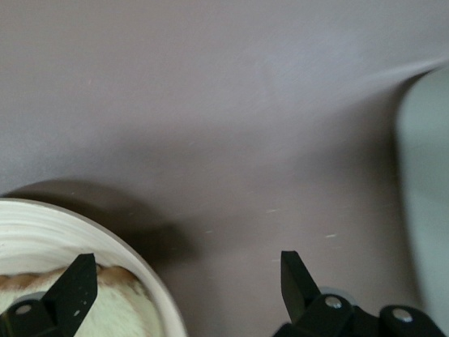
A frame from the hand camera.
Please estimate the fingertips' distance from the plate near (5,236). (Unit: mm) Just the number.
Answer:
181
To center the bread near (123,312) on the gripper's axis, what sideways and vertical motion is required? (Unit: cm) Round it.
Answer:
6 to the left and 8 down
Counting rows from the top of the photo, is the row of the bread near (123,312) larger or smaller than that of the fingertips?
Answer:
larger
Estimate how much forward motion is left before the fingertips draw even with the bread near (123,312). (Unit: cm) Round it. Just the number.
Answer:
8
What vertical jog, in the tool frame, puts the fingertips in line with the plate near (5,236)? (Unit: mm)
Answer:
26 down
